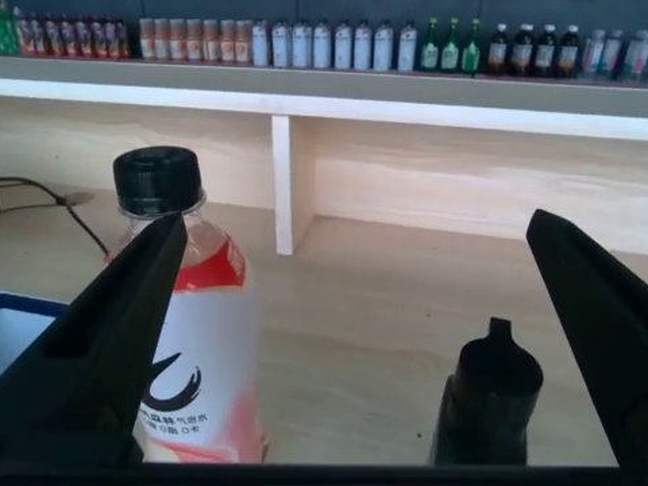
The estimated distance from the bottle seen at 197,354 to the dark container seen at 489,402 is 4.2 inches.
Between the bottle seen at 197,354 and the spot at pixel 65,150, the one closer to the camera is the bottle seen at 197,354.
As the crow flies, the spot at pixel 173,96 to the spot at pixel 407,205 is 9.6 inches.
The distance between the lens and the dark container seen at 489,402 is 6.2 inches.
Given the spot at pixel 407,205 and the spot at pixel 62,374, the farther one from the lens is the spot at pixel 407,205.
In this image, the depth of the spot at pixel 408,20 is roughly 68.5 inches.
The camera is separated from the spot at pixel 96,127 by 19.4 inches.
The distance between the lens and the spot at pixel 173,96 is 14.8 inches.
